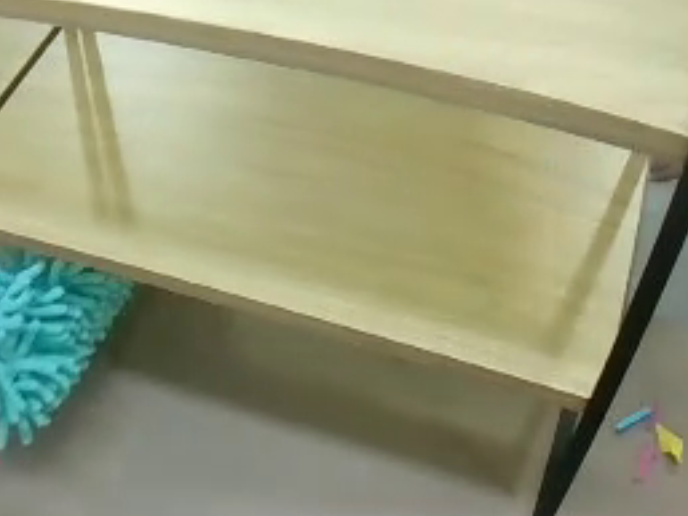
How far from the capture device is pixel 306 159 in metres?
0.56

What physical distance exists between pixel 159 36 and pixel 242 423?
32.0 centimetres

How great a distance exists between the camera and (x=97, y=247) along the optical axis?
1.704 feet

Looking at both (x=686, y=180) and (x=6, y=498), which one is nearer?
(x=686, y=180)

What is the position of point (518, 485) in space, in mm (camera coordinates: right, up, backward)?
(112, -140, -596)

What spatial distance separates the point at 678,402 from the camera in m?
0.63

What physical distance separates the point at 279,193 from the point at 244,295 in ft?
0.24

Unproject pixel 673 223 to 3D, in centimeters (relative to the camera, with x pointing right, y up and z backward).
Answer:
(12.3, 1.4, -35.1)

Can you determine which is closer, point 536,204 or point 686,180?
point 686,180

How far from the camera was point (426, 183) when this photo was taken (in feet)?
1.82

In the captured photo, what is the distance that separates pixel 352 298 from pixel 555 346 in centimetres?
10.7

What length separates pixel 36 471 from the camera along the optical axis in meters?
0.60

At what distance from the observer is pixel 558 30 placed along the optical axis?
351mm

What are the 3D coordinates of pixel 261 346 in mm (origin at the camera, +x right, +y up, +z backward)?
(-56, -60, -660)

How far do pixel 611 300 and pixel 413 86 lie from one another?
212 millimetres

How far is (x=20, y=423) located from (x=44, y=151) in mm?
166

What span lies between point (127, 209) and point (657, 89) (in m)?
0.31

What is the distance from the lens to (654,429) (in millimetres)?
619

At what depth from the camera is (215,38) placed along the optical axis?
1.183ft

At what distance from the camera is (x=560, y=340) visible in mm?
488
